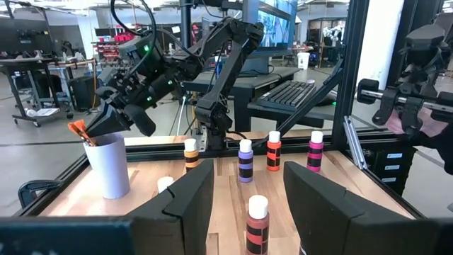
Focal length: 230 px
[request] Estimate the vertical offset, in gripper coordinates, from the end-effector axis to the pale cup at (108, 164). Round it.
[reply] Down: 17 cm.
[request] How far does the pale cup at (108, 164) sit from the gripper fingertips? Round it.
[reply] About 43 cm.
